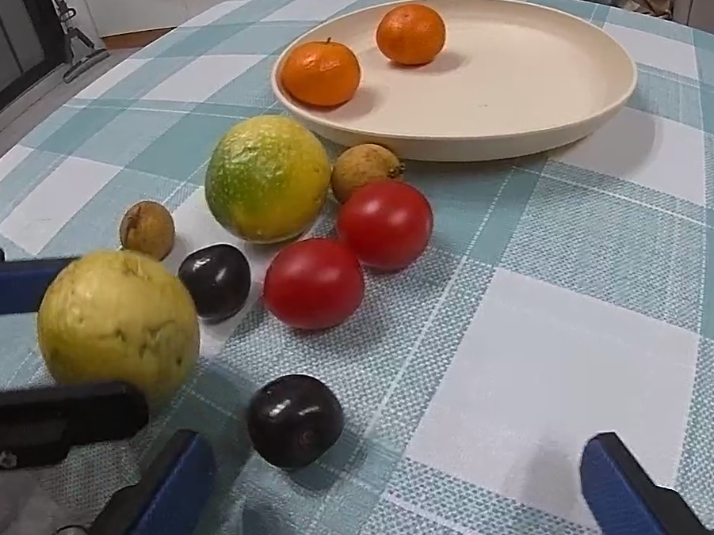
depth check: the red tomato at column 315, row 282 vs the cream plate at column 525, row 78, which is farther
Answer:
The cream plate is the more distant one.
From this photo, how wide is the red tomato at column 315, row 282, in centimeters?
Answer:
Just about 3.3cm.
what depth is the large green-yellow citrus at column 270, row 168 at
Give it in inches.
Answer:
The depth is 6.5in.
